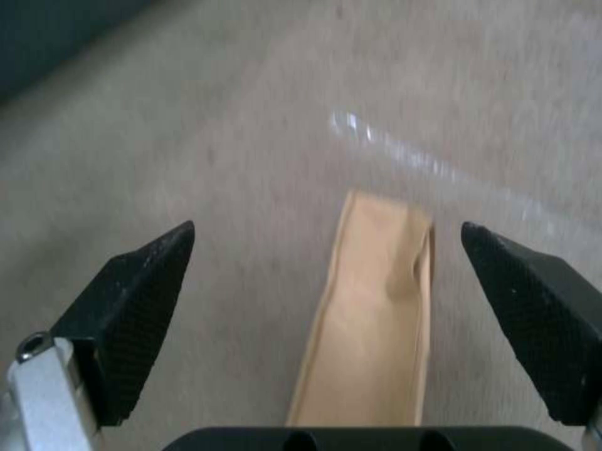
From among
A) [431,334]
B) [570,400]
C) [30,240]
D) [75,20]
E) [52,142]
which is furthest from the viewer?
[75,20]

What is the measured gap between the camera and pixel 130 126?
36.1cm

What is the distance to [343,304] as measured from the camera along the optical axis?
208mm

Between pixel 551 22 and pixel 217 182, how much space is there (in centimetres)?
46.0

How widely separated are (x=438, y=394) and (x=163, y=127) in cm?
34.0

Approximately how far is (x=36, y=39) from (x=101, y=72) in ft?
0.297

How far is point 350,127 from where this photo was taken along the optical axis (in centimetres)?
32.9

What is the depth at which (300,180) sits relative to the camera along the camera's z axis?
299mm

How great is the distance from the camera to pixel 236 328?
0.234 meters

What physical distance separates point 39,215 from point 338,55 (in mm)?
363

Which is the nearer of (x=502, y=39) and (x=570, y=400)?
(x=570, y=400)

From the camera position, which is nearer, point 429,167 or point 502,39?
point 429,167

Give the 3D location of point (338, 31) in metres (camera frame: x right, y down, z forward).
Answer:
(0.053, -0.207, 0.430)

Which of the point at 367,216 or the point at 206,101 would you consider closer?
the point at 367,216

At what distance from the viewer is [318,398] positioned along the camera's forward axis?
184 mm

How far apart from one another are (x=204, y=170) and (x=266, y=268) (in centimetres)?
11.6

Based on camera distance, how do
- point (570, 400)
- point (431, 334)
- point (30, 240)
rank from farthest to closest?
point (30, 240) → point (431, 334) → point (570, 400)

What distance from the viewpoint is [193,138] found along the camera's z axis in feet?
1.119

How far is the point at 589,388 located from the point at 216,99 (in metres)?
0.375

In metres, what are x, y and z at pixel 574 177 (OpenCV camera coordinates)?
(0.248, -0.033, 0.275)

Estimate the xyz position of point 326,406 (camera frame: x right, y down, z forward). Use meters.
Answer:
(0.015, 0.080, 0.181)

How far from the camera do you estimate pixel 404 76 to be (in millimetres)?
368

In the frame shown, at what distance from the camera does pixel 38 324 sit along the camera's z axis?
0.825ft
